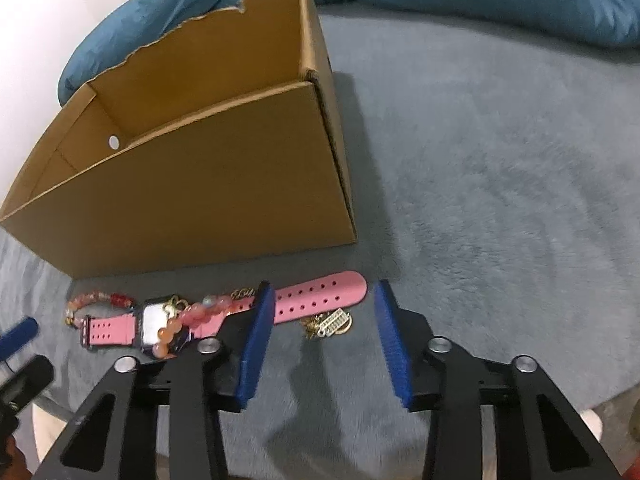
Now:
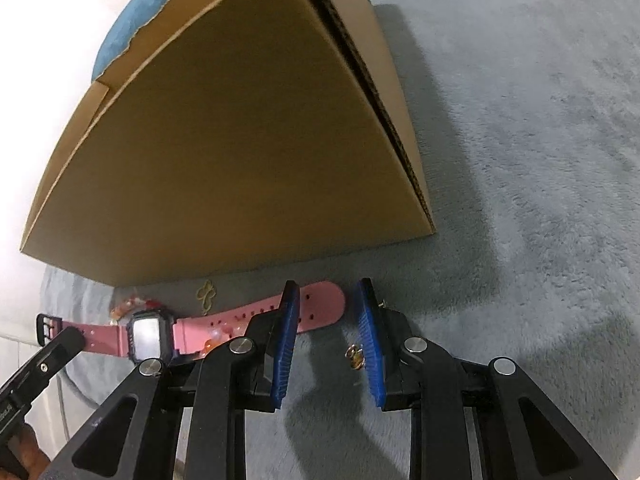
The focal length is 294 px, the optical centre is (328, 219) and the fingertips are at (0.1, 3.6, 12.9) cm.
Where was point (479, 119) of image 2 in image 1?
[396, 169]
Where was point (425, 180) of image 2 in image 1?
[353, 208]
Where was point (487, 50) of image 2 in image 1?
[411, 120]
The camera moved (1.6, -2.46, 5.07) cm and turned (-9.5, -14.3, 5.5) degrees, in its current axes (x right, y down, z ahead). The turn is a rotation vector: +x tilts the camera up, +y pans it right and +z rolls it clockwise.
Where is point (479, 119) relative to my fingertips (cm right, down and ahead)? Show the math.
In image 1: (396, 169)
Lens distortion: too large to triangulate
Depth ≈ 12.2 cm
Right of the camera ≈ 7.2 cm
Down from the camera ≈ -4.8 cm
From the fingertips = (right, down, depth) - fingertips = (7.2, -4.8, 12.2) - (0.1, 3.6, 12.9) = (7.1, -8.4, -0.7) cm
Between the fingers? no
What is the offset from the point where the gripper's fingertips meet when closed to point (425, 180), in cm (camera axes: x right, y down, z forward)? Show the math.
In image 1: (353, 208)
Lens distortion: small
Corrected for the turn = (353, 208) rotated by (9.5, 14.3, -5.5) degrees = (428, 150)
Shift in y = 150 - 180 = -30 px
Pixels from centre = 150 - 219 = -69 px
Depth = (focal length · move down - pixels from centre · move ahead) / shift = (294 · (-2.46) - (-69) · 5.07) / (-30) = (-723.24 - (-349.83)) / (-30) = -373.41 / (-30) = 12.4 cm
Right of the camera ≈ 4.3 cm
Down from the camera ≈ -1.7 cm
From the fingertips = (right, down, depth) - fingertips = (4.3, -1.7, 12.4) - (0.1, 3.6, 12.9) = (4.2, -5.3, -0.5) cm
Between the fingers? no
